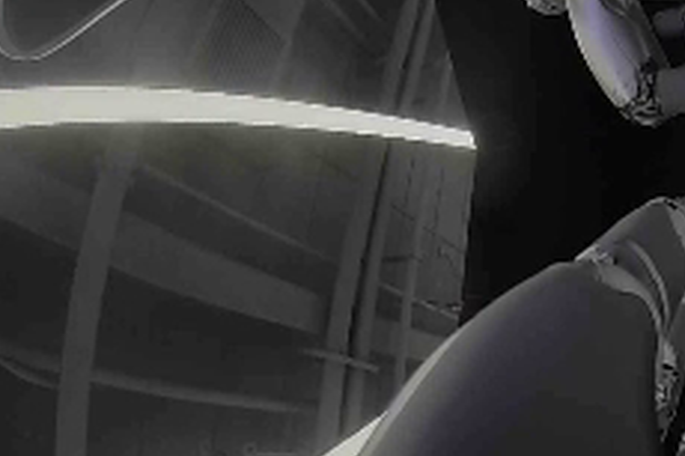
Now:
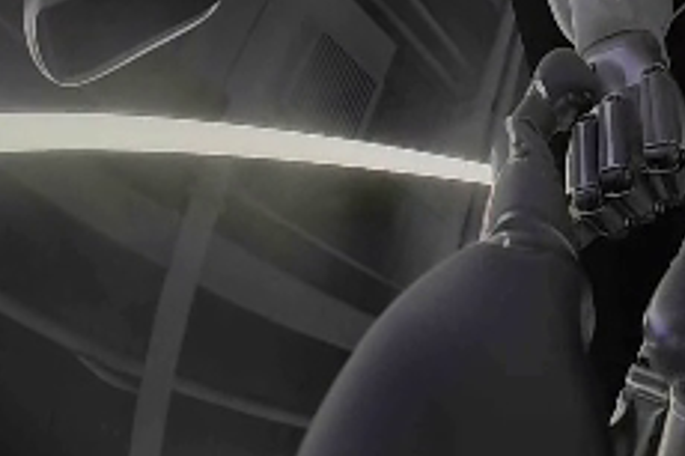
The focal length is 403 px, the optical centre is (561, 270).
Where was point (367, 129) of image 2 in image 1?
[278, 87]
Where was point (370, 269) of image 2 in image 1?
[284, 235]
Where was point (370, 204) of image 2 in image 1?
[283, 165]
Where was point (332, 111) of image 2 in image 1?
[239, 70]
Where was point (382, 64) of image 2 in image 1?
[290, 19]
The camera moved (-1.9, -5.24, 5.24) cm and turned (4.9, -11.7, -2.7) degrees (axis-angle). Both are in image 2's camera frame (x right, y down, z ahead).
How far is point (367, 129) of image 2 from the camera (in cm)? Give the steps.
Match in image 1: (278, 87)
Lens distortion: too large to triangulate
Depth by eye ≈ 240.9 cm
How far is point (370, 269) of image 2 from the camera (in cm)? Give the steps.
Match in image 1: (284, 235)
Lens distortion: too large to triangulate
Depth by eye ≈ 263.1 cm
